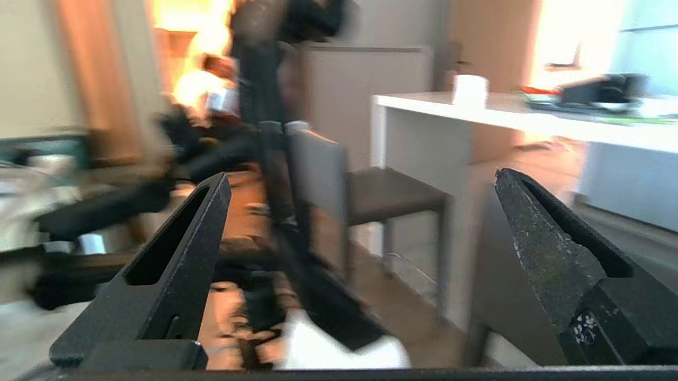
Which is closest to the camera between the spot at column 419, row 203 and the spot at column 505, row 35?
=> The spot at column 419, row 203.
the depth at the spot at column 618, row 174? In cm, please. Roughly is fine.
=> 216 cm.
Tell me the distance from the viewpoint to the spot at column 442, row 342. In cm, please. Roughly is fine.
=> 125 cm.
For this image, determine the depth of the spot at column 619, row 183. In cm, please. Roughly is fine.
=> 217 cm.
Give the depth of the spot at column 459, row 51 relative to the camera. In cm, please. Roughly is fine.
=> 301 cm.
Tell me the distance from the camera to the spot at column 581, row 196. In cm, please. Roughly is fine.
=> 240 cm.
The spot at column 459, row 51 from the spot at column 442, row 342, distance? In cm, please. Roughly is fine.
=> 263 cm.
